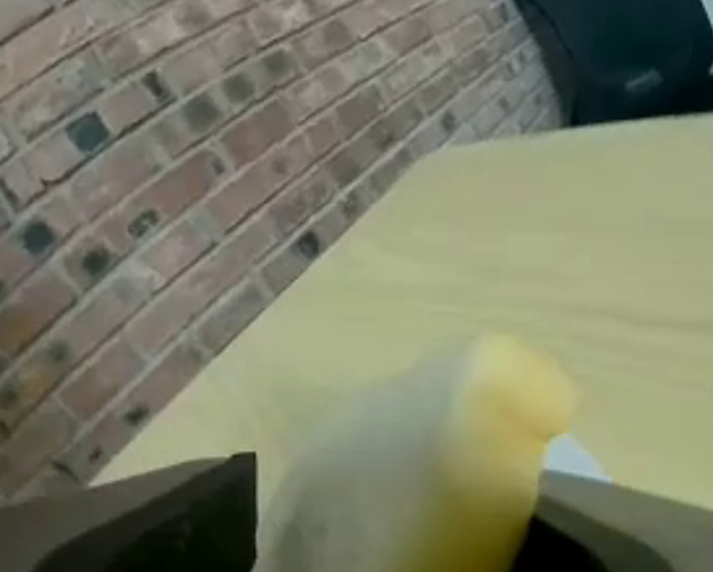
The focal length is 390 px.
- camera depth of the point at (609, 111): 62.4 cm.
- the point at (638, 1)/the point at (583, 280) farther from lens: The point at (638, 1).
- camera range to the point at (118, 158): 41.7 cm.
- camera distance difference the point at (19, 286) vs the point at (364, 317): 9.4 cm.
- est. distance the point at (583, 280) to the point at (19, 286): 53.8 cm.
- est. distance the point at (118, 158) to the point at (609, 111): 80.2 cm.
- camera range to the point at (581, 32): 77.5 cm.
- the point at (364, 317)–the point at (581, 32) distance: 96.3 cm.
